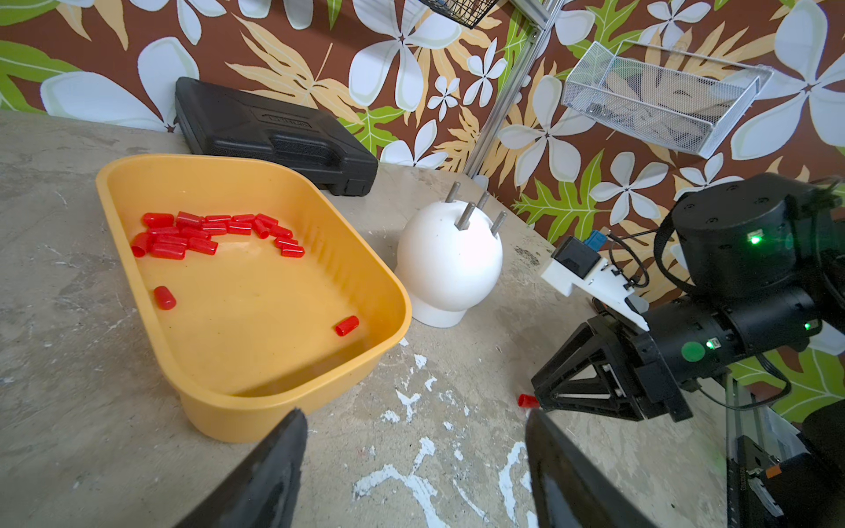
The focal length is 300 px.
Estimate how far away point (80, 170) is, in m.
0.291
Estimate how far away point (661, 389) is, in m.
0.219
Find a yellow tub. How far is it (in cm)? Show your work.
Pixel: (137, 160)
Edge pixels: (143, 325), (342, 216)
Size in pixels = sqrt((342 - 143)**2 + (325 - 216)**2) = 227 px
Physical size ~ 17.3 cm
Distance from the camera = focal length * physical size / size in pixels = 300 * 17.3 / 227 = 22.9 cm
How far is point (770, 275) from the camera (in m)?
0.194
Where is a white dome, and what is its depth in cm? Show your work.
Pixel: (446, 269)
Edge pixels: (413, 216), (488, 294)
Size in pixels = sqrt((488 - 413)**2 + (294 - 216)**2) = 108 px
Physical size ~ 11.0 cm
Distance from the camera = focal length * physical size / size in pixels = 300 * 11.0 / 108 = 30.6 cm
